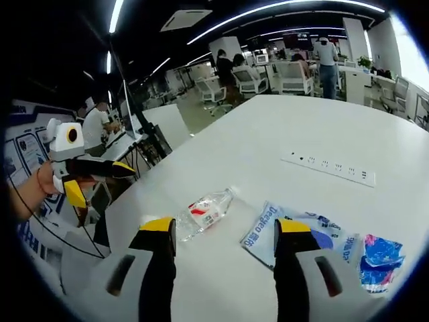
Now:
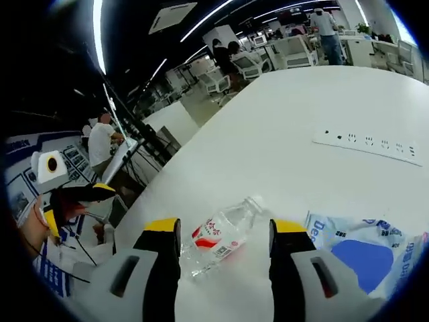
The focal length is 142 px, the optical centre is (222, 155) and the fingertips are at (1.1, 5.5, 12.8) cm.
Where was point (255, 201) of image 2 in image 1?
[233, 190]
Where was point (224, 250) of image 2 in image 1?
[209, 218]
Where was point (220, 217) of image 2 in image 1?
[208, 197]
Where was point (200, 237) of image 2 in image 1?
[195, 207]
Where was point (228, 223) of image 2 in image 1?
[214, 201]
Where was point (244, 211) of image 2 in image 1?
[225, 196]
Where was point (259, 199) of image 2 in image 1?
[235, 189]
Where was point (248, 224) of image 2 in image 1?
[226, 204]
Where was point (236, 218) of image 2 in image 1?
[219, 200]
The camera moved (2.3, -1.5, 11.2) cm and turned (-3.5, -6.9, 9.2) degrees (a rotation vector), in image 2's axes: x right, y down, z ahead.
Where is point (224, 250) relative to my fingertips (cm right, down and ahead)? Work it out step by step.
In image 1: (209, 218)
Lens distortion: too large to triangulate
Depth ≈ 15.6 cm
Right of the camera ≈ 0.3 cm
Down from the camera ≈ 12.4 cm
From the fingertips = (right, down, depth) - fingertips = (0.3, 12.4, 15.6) - (1.1, 5.5, 12.8) = (-0.8, 6.9, 2.8) cm
If I closed now, would that point be between the fingertips? no
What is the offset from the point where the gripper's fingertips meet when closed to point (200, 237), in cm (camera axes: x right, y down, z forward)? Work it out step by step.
In image 1: (195, 207)
Lens distortion: too large to triangulate
Depth ≈ 16.7 cm
Right of the camera ≈ -2.9 cm
Down from the camera ≈ 10.9 cm
From the fingertips = (right, down, depth) - fingertips = (-2.9, 10.9, 16.7) - (1.1, 5.5, 12.8) = (-4.0, 5.4, 3.9) cm
If I closed now, would that point be between the fingertips? no
